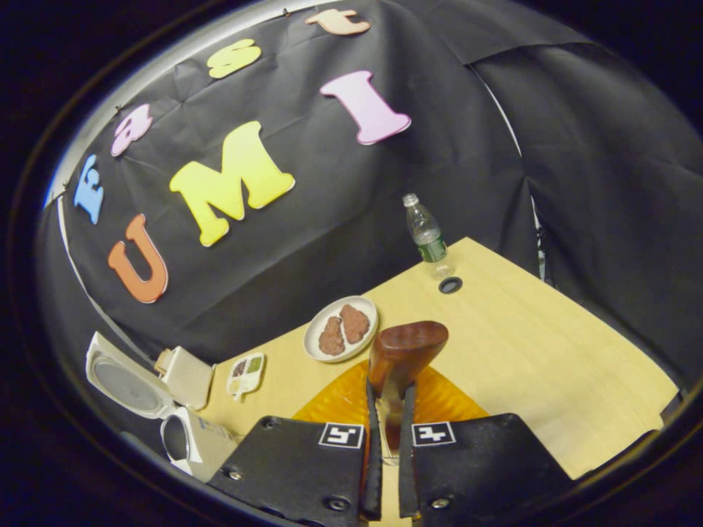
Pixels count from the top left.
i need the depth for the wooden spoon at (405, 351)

83 mm.

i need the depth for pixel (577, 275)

579 mm.

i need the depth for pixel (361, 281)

721 mm.

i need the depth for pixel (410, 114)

563 mm.

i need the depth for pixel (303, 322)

740 mm.

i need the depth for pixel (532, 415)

158 mm.

